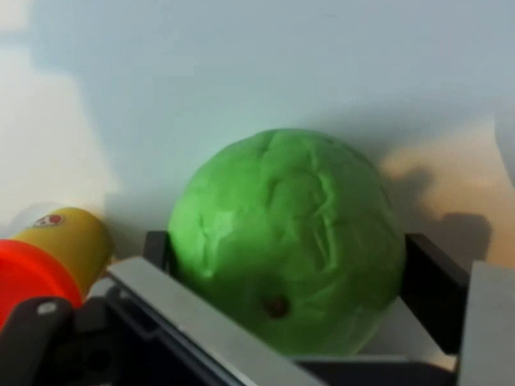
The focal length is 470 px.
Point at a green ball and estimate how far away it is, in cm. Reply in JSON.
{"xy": [291, 229], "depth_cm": 12.8}
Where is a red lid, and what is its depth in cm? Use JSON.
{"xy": [8, 286], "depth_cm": 17.4}
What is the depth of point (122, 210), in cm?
21.2
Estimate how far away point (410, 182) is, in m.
0.183
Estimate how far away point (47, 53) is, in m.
0.194
